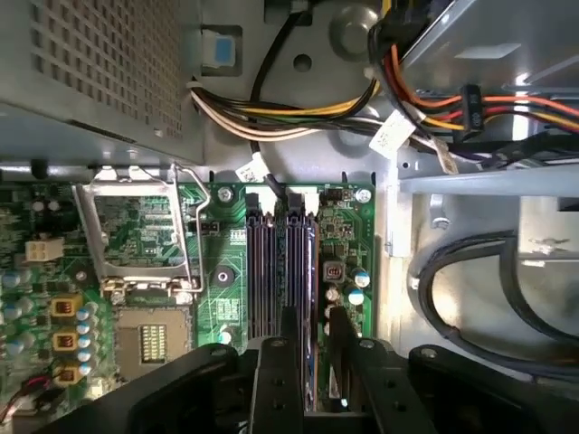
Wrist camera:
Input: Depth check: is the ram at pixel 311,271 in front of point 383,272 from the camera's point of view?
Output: Yep
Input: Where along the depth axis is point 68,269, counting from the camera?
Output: Relative to the camera, point 68,269 sits at a depth of 18.6 cm.
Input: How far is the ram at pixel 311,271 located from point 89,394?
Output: The straight-line distance between the ram at pixel 311,271 and point 89,394 is 14.0 cm.
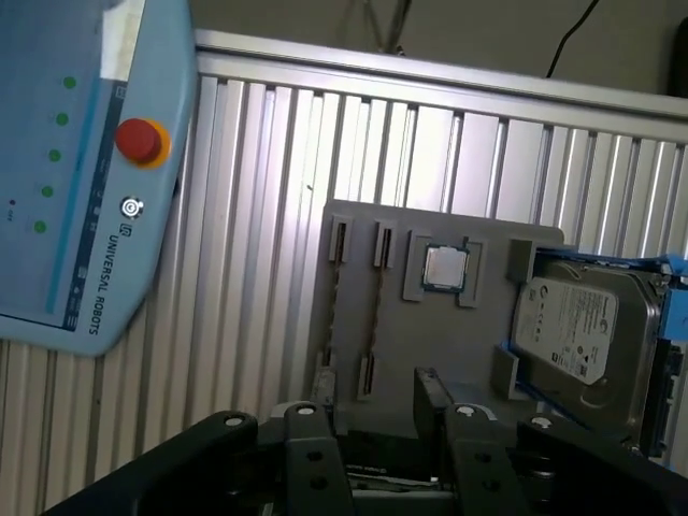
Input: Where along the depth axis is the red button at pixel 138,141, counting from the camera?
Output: Relative to the camera, the red button at pixel 138,141 sits at a depth of 29.8 cm.
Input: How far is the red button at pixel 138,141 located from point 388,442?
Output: The straight-line distance between the red button at pixel 138,141 and point 388,442 is 29.3 cm.
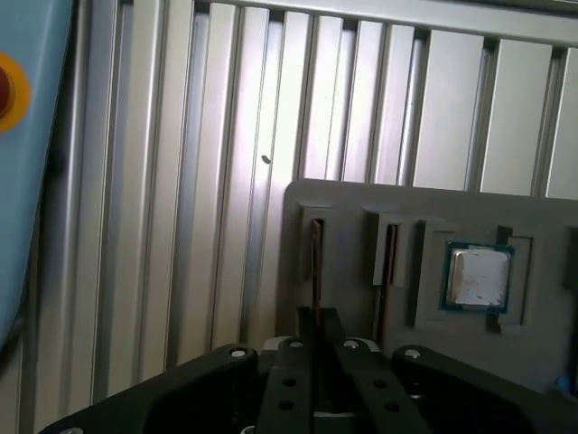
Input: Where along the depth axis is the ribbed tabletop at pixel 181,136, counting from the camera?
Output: Relative to the camera, the ribbed tabletop at pixel 181,136 sits at a depth of 19.3 cm.
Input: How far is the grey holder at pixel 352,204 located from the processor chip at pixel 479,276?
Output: The straight-line distance between the grey holder at pixel 352,204 and the processor chip at pixel 479,276 is 7.6 cm.
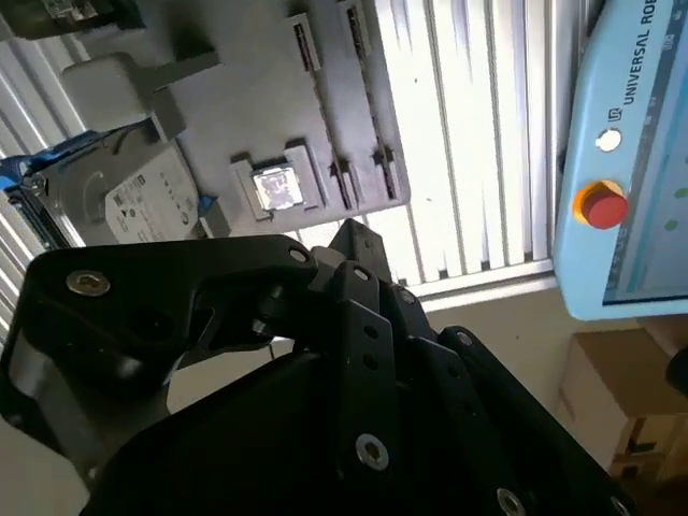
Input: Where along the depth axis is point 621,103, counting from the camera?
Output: Relative to the camera, point 621,103 sits at a depth of 29.2 cm.
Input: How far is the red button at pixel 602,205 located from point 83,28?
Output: The straight-line distance between the red button at pixel 602,205 and point 83,28 is 36.5 cm.
